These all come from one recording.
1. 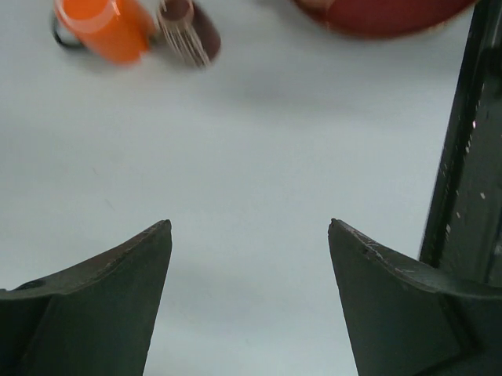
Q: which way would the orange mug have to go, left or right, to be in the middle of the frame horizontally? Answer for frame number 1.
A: right
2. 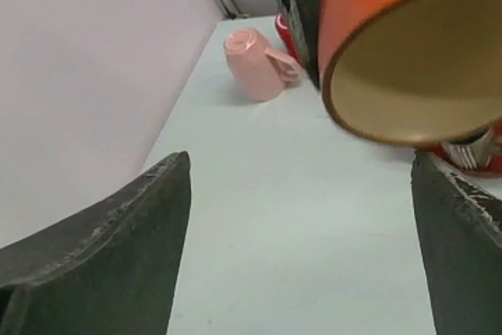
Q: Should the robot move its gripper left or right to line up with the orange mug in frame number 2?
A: right
